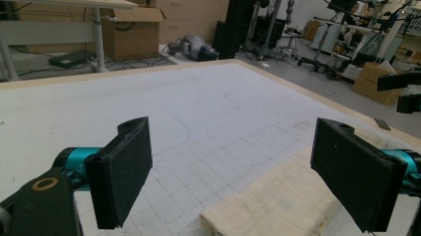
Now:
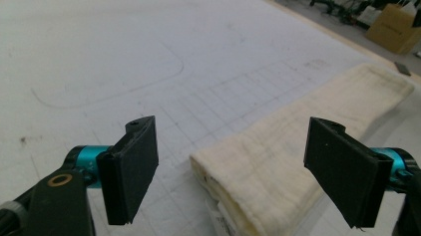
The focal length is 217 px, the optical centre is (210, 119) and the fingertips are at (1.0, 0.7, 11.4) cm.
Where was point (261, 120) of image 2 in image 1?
[258, 180]
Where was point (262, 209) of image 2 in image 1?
out of view
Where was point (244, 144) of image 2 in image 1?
[244, 202]
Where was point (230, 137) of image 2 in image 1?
[232, 196]
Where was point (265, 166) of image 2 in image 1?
[263, 221]
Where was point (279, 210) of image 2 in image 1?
out of view
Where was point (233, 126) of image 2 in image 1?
[235, 186]
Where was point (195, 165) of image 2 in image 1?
[204, 222]
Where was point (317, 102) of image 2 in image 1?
[304, 161]
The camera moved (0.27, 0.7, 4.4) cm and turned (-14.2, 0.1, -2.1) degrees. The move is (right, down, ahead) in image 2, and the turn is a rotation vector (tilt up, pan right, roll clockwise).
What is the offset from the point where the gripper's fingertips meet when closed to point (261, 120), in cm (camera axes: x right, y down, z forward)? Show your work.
Same point in image 1: (258, 180)
Lens distortion: small
Without the rotation = (258, 180) rotated by (14.2, -0.1, 2.1) degrees = (255, 126)
Shift in x = 255 − 261 = -6 px, too small to triangulate
Depth ≈ 18.7 cm
Right of the camera = (x − centre x) × depth / focal length = (261 − 210) × 18.7 / 217 = 4.4 cm
Down from the camera = (y − centre y) × depth / focal length = (120 − 119) × 18.7 / 217 = 0.1 cm
From the fingertips = (right, down, depth) − fingertips = (4.4, 0.1, 18.7) − (1.0, 0.7, 11.4) = (3.4, -0.6, 7.3) cm
If I closed now, would that point be between the fingertips? no
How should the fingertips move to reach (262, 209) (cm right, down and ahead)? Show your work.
Same point in image 1: out of view, so can't triangulate
Depth ≈ 12.9 cm
Right of the camera = (x − centre x) × depth / focal length = (262 − 210) × 12.9 / 217 = 3.1 cm
Down from the camera = (y − centre y) × depth / focal length = (209 − 119) × 12.9 / 217 = 5.4 cm
From the fingertips = (right, down, depth) − fingertips = (3.1, 5.4, 12.9) − (1.0, 0.7, 11.4) = (2.1, 4.7, 1.5) cm
If I closed now, would that point be between the fingertips? no
